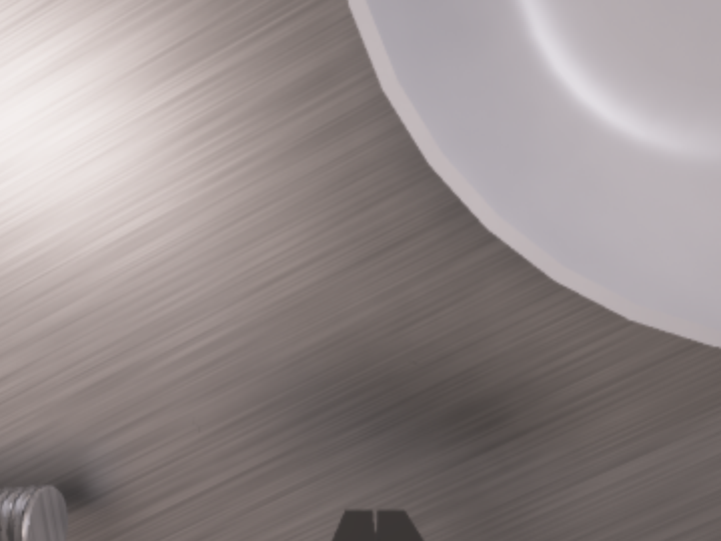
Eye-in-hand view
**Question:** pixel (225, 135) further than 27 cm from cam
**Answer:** No.

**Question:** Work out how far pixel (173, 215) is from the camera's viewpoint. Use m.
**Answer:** Roughly 0.165 m.

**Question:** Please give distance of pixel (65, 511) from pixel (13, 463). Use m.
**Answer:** Roughly 0.021 m.

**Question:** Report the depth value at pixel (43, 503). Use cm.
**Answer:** Roughly 15.7 cm.

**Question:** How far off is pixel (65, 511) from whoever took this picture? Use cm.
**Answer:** Roughly 16.6 cm.

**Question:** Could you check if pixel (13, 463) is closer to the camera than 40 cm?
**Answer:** Yes.

